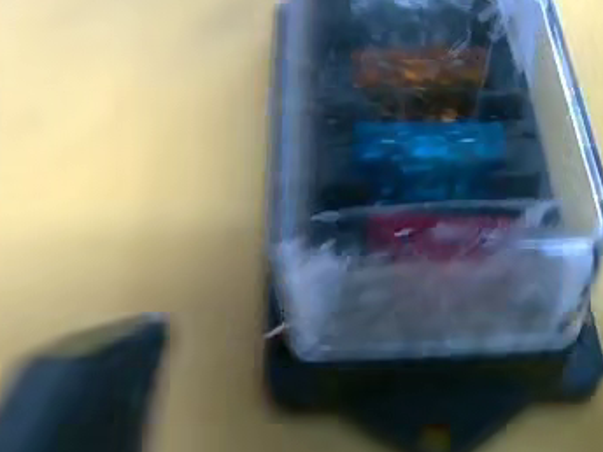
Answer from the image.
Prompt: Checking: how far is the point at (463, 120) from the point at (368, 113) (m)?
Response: About 0.014 m

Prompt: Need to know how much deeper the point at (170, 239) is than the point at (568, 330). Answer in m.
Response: About 0.041 m

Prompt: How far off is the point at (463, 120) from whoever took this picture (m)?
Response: About 0.100 m

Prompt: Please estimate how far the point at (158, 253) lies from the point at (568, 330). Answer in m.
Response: About 0.073 m

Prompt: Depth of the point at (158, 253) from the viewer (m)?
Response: About 0.128 m

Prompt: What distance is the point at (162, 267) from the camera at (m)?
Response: About 0.126 m

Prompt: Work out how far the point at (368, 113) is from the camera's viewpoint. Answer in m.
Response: About 0.102 m

